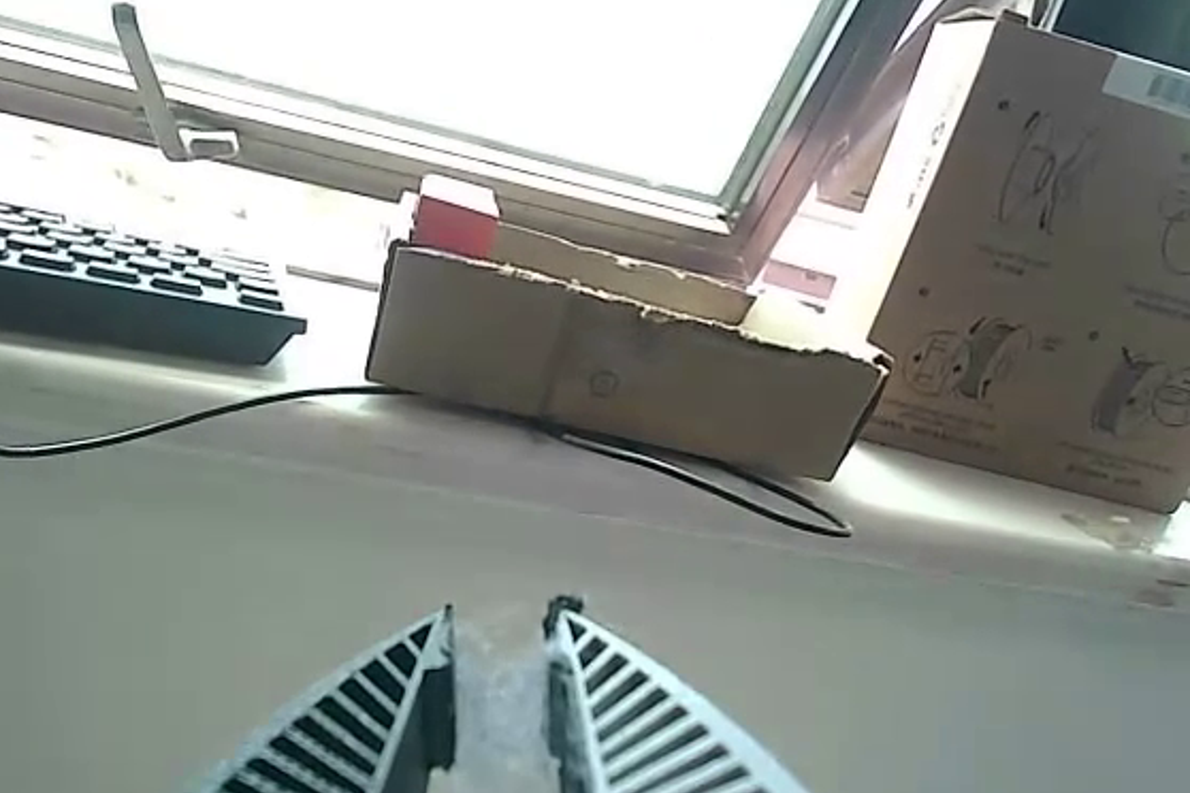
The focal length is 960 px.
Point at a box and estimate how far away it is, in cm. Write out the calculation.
Location: (1022, 271)
Opposite edges: (991, 467), (1094, 47)
Size in the image = √((1094 - 991)² + (467 - 47)²) = 432 px
Physical size ≈ 18.5 cm
Depth = focal length · physical size / size in the image = 960 · 18.5 / 432 = 41.1 cm
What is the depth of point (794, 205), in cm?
73.1
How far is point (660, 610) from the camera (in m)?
0.412
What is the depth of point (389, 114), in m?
0.698
